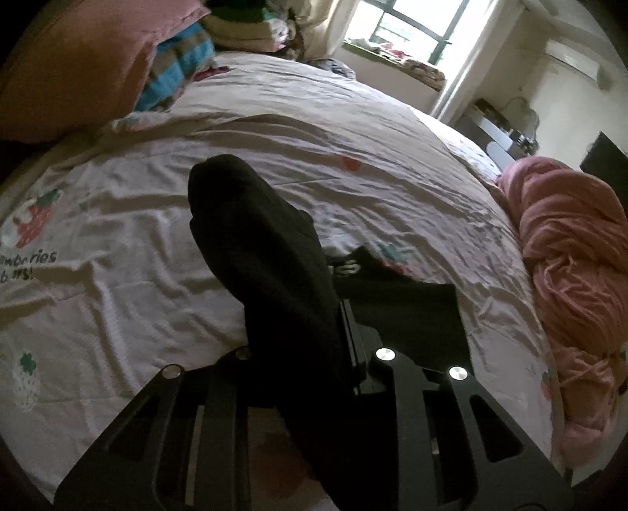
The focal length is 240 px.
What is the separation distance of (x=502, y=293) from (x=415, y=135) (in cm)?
71.0

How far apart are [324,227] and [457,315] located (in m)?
0.242

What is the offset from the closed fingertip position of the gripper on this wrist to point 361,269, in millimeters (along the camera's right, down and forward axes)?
(64, -10, 189)

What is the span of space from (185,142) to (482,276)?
63.2 cm

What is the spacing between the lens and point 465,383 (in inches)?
2.28

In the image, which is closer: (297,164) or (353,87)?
(297,164)

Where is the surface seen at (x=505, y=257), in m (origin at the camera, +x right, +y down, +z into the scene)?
(0.509, 0.019, 0.494)

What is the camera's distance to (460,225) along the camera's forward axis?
0.501 meters

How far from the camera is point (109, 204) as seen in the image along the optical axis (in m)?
0.240

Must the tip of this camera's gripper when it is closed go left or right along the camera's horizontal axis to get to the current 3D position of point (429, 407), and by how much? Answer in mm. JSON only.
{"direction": "right", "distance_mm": 38}

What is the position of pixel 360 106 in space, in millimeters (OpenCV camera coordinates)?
(193, -590, 858)

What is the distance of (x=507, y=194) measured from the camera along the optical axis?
0.734m

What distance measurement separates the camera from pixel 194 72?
0.448 meters

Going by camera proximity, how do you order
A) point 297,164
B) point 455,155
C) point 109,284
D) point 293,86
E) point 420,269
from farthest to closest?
point 455,155, point 293,86, point 297,164, point 420,269, point 109,284

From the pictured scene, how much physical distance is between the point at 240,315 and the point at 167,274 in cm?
9.5

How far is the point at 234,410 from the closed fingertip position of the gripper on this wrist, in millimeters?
82

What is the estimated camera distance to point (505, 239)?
0.579 meters

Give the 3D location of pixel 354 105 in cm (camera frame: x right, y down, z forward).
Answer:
(16.5, -57.9, 83.9)

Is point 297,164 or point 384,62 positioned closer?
point 297,164

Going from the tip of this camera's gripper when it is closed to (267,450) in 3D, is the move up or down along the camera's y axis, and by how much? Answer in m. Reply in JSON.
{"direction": "down", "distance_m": 0.147}

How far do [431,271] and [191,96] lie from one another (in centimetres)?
71.7

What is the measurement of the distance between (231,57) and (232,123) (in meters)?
0.912

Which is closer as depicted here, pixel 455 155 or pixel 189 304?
pixel 189 304

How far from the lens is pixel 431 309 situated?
1.007ft

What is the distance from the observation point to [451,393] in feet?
0.186

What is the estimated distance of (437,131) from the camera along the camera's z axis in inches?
43.80

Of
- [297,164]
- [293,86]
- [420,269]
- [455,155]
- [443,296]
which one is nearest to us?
[443,296]
